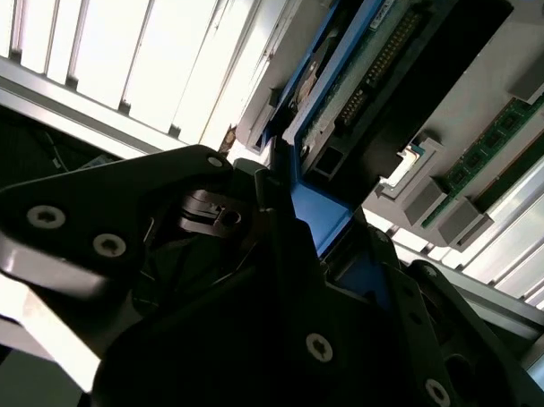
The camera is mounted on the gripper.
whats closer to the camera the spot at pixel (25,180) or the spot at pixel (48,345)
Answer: the spot at pixel (48,345)
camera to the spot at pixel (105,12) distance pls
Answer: 232 millimetres
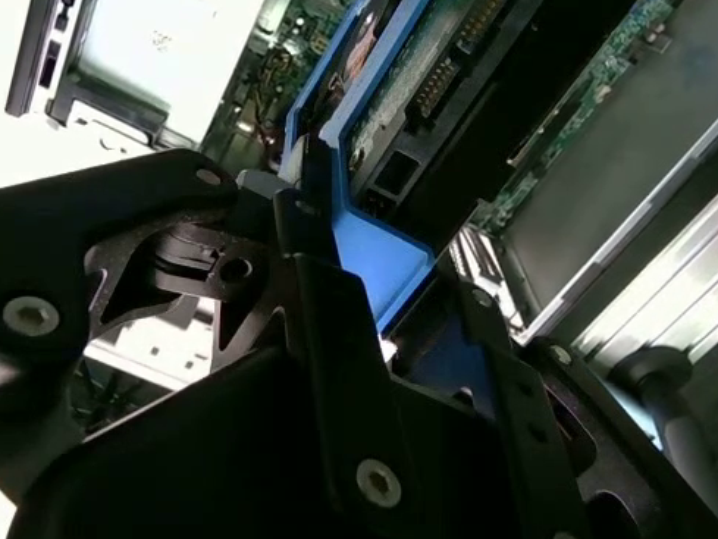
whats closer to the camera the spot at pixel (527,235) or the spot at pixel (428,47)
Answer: the spot at pixel (428,47)
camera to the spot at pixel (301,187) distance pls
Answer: 133 millimetres
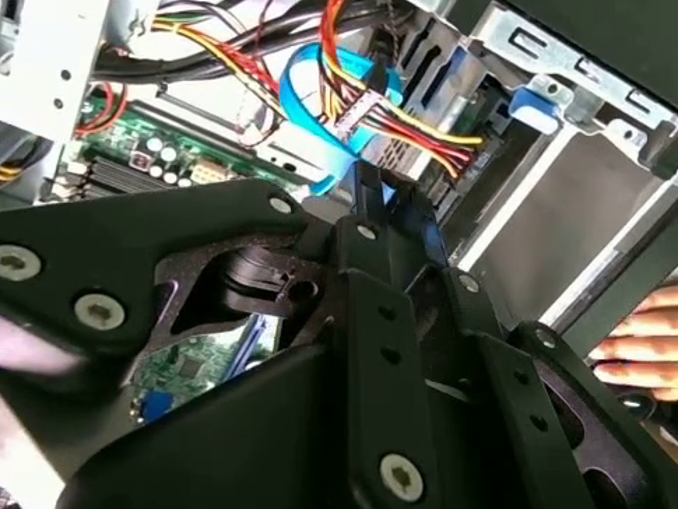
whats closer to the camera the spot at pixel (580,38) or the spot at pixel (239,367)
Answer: the spot at pixel (580,38)
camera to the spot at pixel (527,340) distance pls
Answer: 119 millimetres
